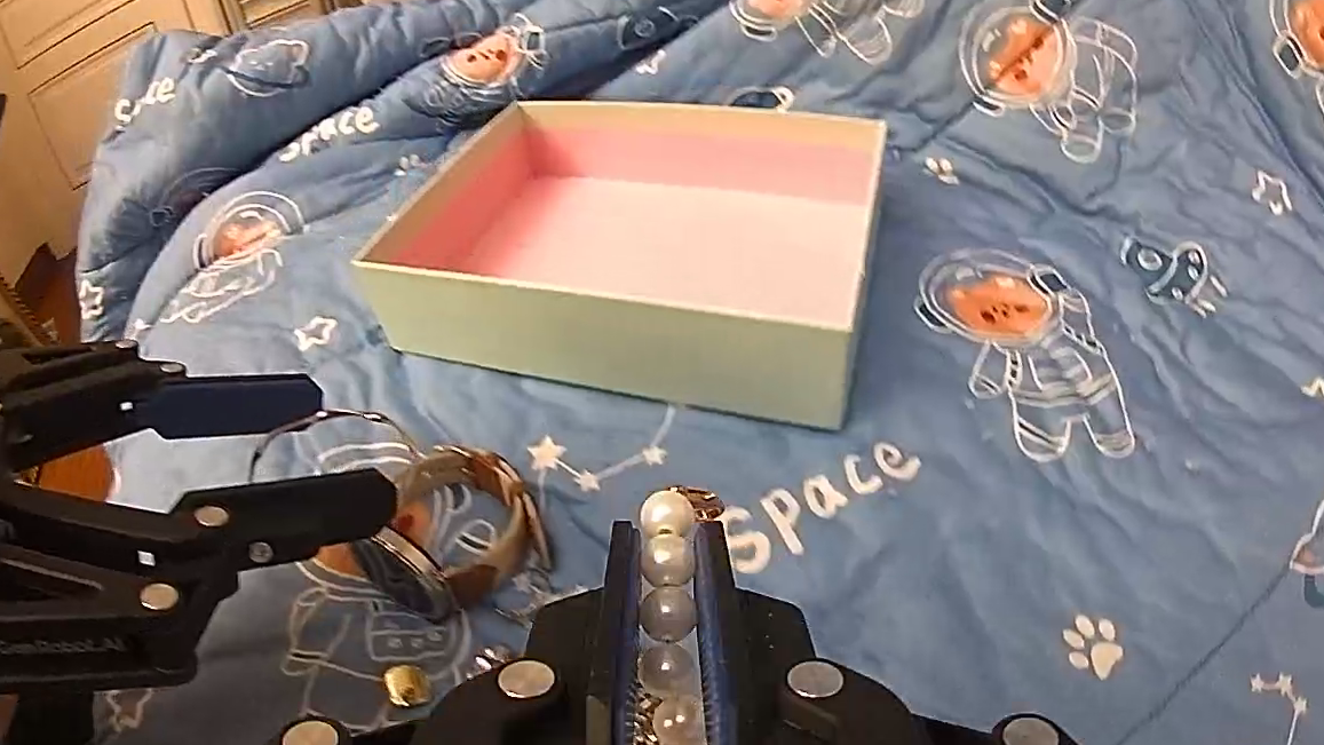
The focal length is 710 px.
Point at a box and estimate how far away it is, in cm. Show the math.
Pixel: (641, 248)
Opposite edges: (411, 203), (865, 277)
Size in the image = sqrt((865 - 411)^2 + (277 - 203)^2) = 460 px
Actual size: about 21.1 cm
Depth = focal length * actual size / size in the image = 710 * 21.1 / 460 = 32.6 cm
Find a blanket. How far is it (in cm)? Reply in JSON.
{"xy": [1200, 454], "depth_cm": 21.0}
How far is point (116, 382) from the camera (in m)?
0.156
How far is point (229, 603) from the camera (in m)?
0.208
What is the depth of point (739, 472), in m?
0.238
